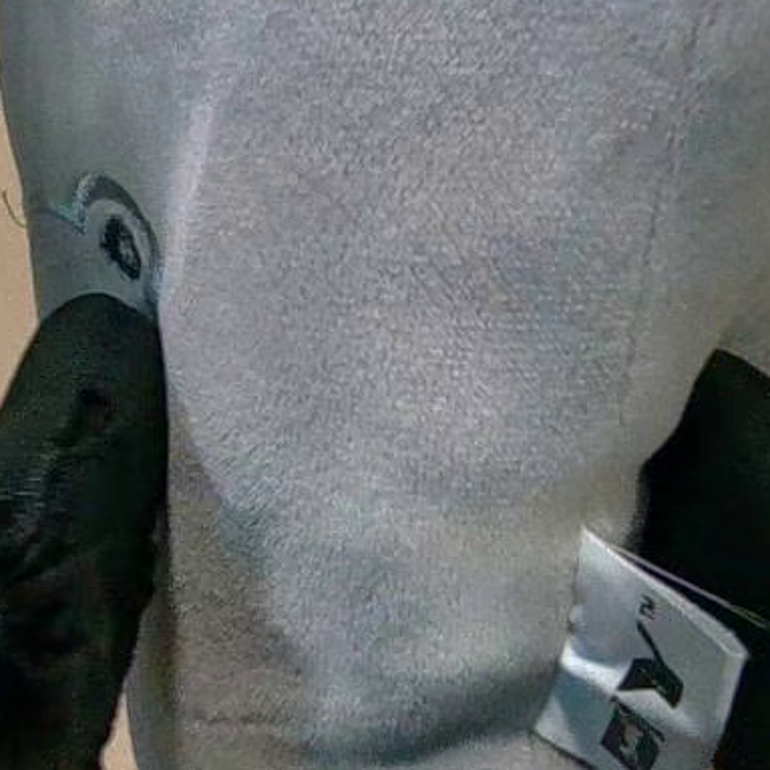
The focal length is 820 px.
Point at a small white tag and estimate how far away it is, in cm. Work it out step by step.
Location: (632, 650)
Endpoints: (564, 647), (737, 691)
Size in pixels = sqrt((737 - 564)**2 + (691 - 647)**2) = 179 px
Real size ~ 1.5 cm
Depth = focal length * real size / size in pixels = 820 * 1.5 / 179 = 6.9 cm
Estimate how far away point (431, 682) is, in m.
0.073
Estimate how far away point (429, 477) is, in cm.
6.9
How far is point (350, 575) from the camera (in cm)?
7.2
